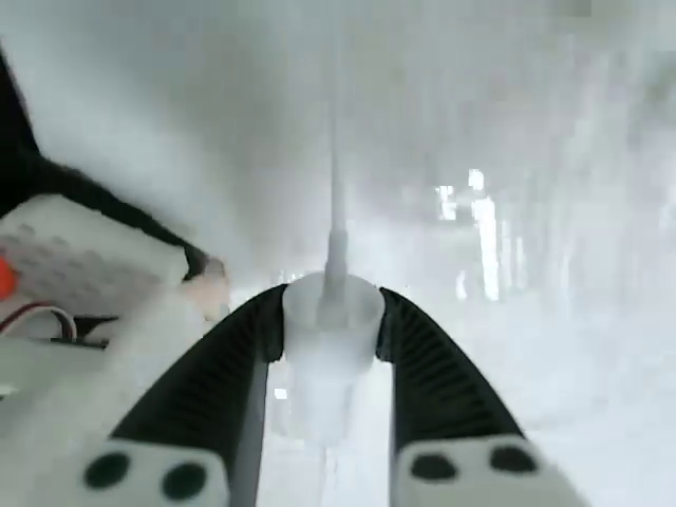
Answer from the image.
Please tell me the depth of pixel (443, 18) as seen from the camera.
5.0 inches

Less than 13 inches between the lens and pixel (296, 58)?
Yep

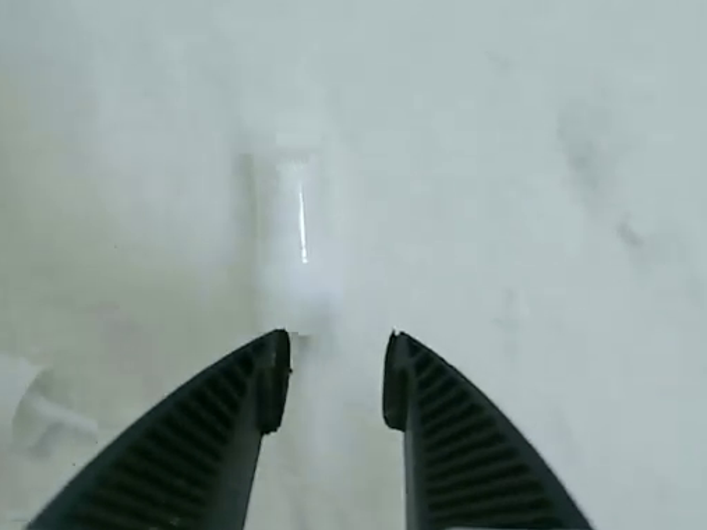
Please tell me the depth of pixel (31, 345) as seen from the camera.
7.2 inches

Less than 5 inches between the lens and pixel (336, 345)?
Nope

